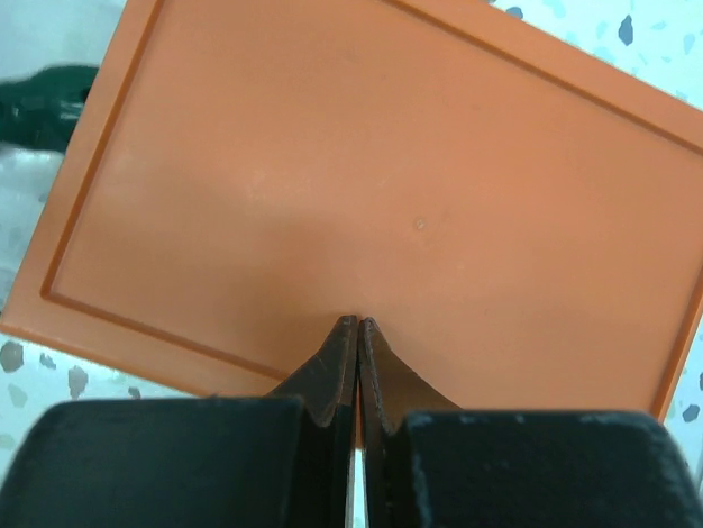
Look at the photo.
Depth comparison between point (165,449) and point (256,236): which is farther? Tell me briefly.
Point (256,236).
How far away from the viewer does point (274,55) sit, in centimeters? Tell me briefly.
Its depth is about 14.8 cm.
what is distance of point (331,21) to the camera
Use centimeters. Tell me briefly.
14.9 cm from the camera.
Estimate how far from the lens point (432,178) is. Use centimeters. Tell me briefly.
15.5 cm from the camera.
Please determine how far apart point (493,202) and point (523,399) are. Use centimeters. Tell me briefly.
About 7.3 cm apart.
depth of point (523,399)
Use centimeters. Tell me briefly.
That's 15.9 cm.
Please report the distance between the lens and point (493,202). Use centimeters. Tell me briefly.
15.8 cm, roughly.
